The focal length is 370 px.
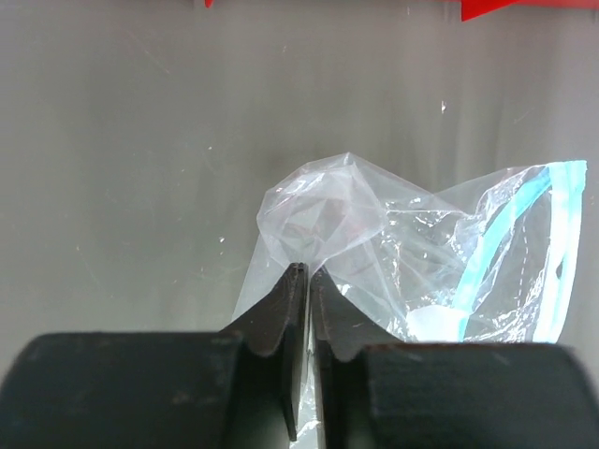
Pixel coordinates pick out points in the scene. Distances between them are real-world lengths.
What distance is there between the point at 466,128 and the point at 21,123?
240mm

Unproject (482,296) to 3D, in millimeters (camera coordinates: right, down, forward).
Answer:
(132, 52, 268)

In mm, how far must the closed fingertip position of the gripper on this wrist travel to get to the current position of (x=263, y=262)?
53

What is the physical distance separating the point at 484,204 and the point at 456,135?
5.5 cm

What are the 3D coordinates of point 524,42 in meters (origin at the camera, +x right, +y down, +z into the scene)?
(0.150, -0.125, 0.246)

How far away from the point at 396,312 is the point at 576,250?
0.194m

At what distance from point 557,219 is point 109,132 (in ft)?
1.049

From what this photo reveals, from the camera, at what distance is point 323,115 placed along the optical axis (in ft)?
0.647

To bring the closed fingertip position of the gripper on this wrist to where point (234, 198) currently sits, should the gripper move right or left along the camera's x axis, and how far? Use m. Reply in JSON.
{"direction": "left", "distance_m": 0.036}

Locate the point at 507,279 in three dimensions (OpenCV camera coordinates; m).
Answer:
(0.156, 0.042, 0.278)

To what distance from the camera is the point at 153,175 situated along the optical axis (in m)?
0.168

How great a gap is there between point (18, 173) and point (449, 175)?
232 millimetres

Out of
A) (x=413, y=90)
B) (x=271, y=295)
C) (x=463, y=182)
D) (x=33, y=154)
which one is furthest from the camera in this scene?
(x=463, y=182)

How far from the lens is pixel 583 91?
0.279 meters

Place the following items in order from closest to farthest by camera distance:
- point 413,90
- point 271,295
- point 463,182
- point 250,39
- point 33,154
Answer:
1. point 271,295
2. point 33,154
3. point 250,39
4. point 413,90
5. point 463,182

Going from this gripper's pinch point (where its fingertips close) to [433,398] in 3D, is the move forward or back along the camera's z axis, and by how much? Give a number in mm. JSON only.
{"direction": "back", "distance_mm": 115}

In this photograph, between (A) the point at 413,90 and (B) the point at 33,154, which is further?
(A) the point at 413,90

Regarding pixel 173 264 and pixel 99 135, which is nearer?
pixel 99 135

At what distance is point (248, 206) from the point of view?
189mm

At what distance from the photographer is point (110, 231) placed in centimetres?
16.5

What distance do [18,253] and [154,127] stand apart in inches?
3.08

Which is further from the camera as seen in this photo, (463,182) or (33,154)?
(463,182)

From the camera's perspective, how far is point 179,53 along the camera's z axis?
0.164m

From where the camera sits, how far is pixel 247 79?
17.8 centimetres

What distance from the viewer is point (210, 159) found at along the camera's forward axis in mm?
178

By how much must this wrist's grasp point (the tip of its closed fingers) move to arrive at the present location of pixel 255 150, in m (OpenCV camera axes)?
(-0.026, -0.057, 0.036)

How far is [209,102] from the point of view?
173mm
